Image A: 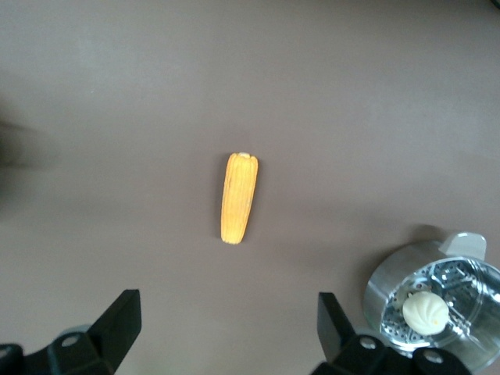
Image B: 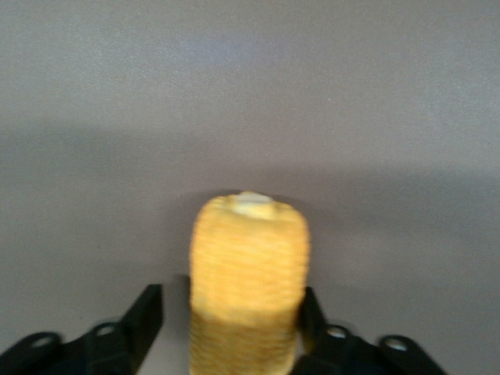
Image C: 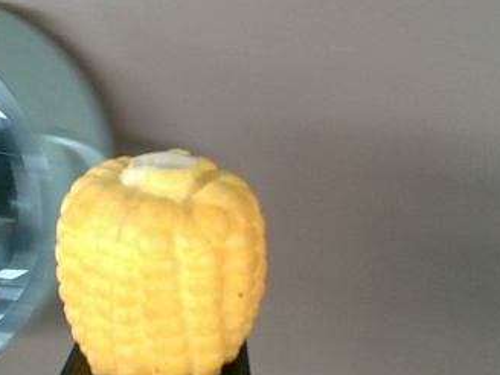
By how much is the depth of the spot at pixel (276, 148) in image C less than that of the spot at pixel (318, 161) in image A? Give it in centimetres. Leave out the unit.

7.9

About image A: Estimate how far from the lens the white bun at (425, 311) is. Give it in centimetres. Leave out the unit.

55.1

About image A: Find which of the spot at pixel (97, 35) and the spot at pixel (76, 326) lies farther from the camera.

spot at pixel (76, 326)

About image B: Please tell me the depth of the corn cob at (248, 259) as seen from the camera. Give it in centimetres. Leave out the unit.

11.5

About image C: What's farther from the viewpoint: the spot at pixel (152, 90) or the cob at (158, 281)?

spot at pixel (152, 90)

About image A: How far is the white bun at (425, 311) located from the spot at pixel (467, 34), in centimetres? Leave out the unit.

48.4

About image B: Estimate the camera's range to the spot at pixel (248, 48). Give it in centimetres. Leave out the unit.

13.9

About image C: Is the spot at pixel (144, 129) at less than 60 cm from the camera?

yes

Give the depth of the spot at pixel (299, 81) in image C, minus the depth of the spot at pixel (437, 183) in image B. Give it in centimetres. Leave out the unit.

28.8

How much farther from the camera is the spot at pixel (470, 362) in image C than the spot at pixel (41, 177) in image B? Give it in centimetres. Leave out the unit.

33.1

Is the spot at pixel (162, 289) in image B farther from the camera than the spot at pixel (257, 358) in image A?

no

